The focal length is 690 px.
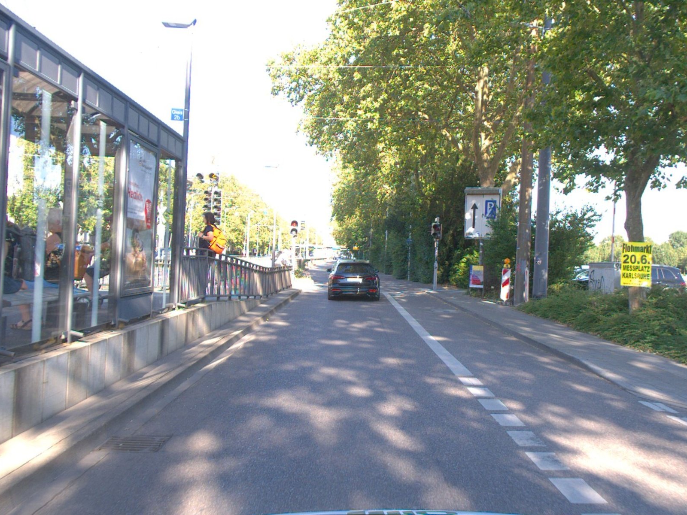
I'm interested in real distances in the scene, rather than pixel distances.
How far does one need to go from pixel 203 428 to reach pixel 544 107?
38.9 feet

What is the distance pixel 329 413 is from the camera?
23.8 feet

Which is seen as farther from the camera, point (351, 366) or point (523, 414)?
point (351, 366)

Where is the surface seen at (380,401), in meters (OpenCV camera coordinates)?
(0.42, 1.55, 7.82)

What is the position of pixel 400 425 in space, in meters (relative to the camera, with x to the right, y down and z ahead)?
(0.55, 1.55, 6.68)

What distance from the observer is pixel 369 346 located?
41.3ft

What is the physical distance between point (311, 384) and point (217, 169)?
2249cm

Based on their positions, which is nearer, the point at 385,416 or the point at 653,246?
the point at 385,416

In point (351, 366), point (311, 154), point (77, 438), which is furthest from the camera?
point (311, 154)

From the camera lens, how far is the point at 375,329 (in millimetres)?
15671

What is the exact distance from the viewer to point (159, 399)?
7536 mm

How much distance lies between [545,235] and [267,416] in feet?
55.9

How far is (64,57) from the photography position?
717 cm

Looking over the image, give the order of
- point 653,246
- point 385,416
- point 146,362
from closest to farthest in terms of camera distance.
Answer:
point 385,416 → point 146,362 → point 653,246

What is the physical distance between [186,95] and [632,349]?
9.25 metres

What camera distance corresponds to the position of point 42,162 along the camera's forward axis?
6018 millimetres

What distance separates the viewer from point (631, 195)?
48.9 ft

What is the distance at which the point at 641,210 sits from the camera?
48.4 feet

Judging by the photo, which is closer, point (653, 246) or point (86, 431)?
point (86, 431)

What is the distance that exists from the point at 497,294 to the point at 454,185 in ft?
48.9

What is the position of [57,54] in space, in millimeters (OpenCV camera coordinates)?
(-2594, -1760, 6366)

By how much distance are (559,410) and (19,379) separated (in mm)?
5281

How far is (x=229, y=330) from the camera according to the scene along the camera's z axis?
14.0 m
